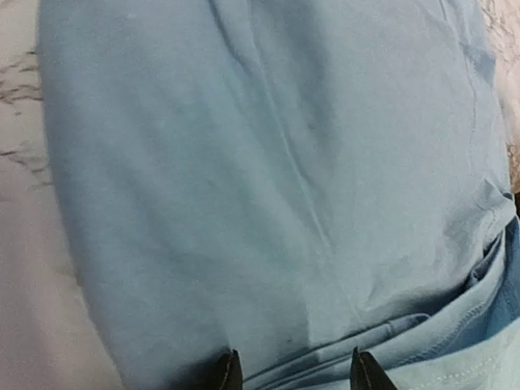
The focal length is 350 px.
How far should the hand move laterally to line up with the blue cloth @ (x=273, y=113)?

0.007 metres left, more or less.

How far forward along the gripper's axis does the blue cloth sit relative to the gripper's fingertips?

About 0.042 metres, forward only.

